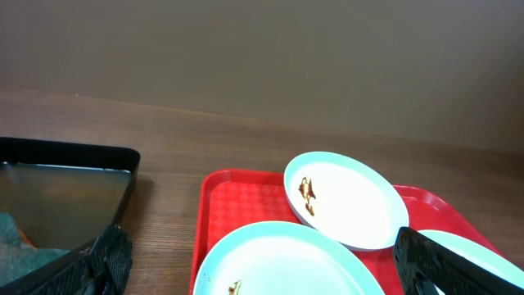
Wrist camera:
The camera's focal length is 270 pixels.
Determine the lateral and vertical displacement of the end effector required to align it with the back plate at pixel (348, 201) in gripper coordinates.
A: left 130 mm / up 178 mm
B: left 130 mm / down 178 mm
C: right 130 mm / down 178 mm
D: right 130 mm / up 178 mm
C
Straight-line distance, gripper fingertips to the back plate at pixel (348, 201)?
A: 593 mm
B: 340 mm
B
